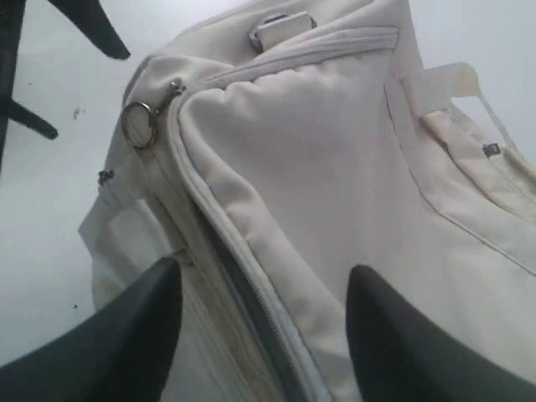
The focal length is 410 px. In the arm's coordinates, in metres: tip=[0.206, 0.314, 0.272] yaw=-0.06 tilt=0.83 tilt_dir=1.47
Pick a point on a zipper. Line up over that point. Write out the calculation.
Zipper: pixel (250, 310)
Spot straight below the gripper: (253, 330)
Offset right in the image ~ -0.001 m
Offset up in the image ~ 0.008 m
Image right, in the arm's axes = (cos(yaw), sin(yaw)) = (cos(-0.06), sin(-0.06)) = (0.998, -0.060)
Image up, in the arm's axes = (-sin(yaw), cos(yaw)) = (0.060, 0.998)
Move = offset right * image right + offset up * image up = -0.001 * (0.998, -0.060) + 0.008 * (0.060, 0.998) = (-0.001, 0.008) m
Target = tip + move = (0.206, 0.314) + (-0.001, 0.008) = (0.205, 0.322) m
Length of the move = sqrt((-0.001)**2 + 0.008**2) = 0.008 m
Lined up before moving (within 0.02 m)? 0.008 < 0.02, so yes
